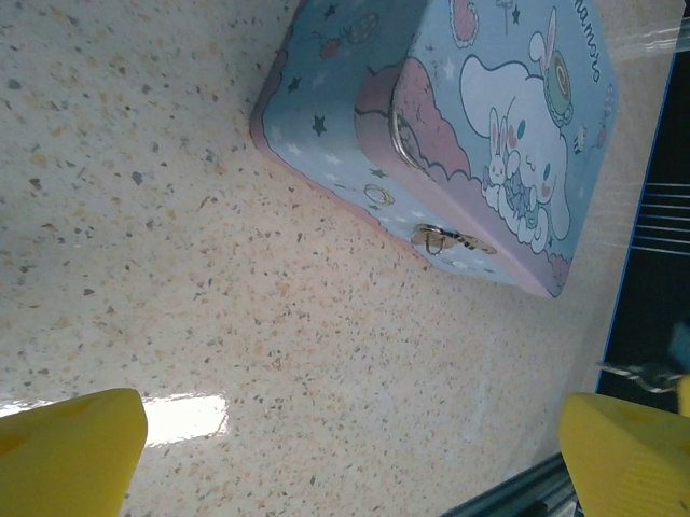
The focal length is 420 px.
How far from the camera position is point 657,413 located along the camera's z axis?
77mm

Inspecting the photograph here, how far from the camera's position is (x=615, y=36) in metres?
0.45

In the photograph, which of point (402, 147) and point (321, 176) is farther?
point (321, 176)

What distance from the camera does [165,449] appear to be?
0.16 m

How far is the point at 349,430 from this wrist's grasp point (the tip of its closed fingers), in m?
0.16

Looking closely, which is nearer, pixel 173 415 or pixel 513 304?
pixel 173 415

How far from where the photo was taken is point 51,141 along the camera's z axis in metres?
0.12

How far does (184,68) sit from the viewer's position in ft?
0.47

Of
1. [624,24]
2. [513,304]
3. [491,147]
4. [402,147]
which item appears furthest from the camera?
[624,24]

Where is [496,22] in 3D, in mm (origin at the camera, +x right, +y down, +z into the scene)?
(50, -78, 138)

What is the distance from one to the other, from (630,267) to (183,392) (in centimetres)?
76.9

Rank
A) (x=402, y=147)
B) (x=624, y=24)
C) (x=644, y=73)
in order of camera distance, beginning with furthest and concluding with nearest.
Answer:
(x=644, y=73), (x=624, y=24), (x=402, y=147)

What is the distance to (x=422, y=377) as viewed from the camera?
0.931 feet

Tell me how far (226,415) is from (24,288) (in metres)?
0.09

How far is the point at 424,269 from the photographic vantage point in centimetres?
26.4

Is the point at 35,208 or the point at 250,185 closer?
the point at 35,208

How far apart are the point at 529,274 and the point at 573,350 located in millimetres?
406

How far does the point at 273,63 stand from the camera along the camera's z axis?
0.17 meters

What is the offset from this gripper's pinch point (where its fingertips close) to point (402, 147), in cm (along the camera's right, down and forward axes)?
(1.5, -6.5, 2.3)

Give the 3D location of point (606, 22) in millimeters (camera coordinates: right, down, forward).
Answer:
(267, -241, 424)

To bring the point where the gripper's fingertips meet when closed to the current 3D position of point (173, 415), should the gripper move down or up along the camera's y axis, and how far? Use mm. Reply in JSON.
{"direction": "down", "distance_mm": 26}

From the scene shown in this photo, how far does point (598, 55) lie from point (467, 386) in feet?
0.79

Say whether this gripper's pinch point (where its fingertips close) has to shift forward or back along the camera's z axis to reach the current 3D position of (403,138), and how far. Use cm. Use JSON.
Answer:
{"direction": "forward", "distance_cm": 2.2}

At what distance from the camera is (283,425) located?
0.661 feet

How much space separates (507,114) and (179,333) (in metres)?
0.15

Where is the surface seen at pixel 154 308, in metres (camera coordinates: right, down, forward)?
(-0.068, 0.018, 0.149)
